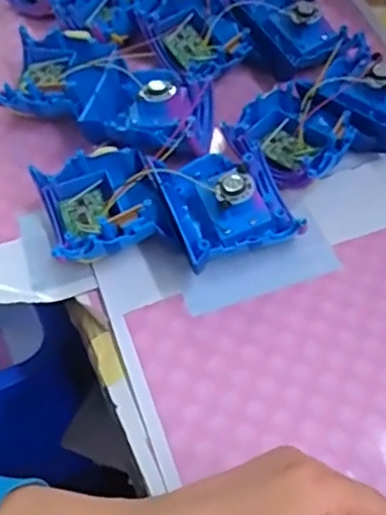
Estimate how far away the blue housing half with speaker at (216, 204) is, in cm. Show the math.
Edges: (148, 159), (197, 273)
Actual size ≈ 8.6 cm
Apparent size = √((197 - 148)² + (273 - 159)²) = 124 px
Focal length ≈ 610 px
Distance from the camera = focal length · actual size / apparent size = 610 · 8.6 / 124 = 42.3 cm
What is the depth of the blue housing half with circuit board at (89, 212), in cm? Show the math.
Edges: (51, 250), (167, 218)
Actual size ≈ 8.3 cm
Apparent size = √((167 - 51)² + (250 - 218)²) = 120 px
Distance from the camera = focal length · actual size / apparent size = 610 · 8.3 / 120 = 42.2 cm
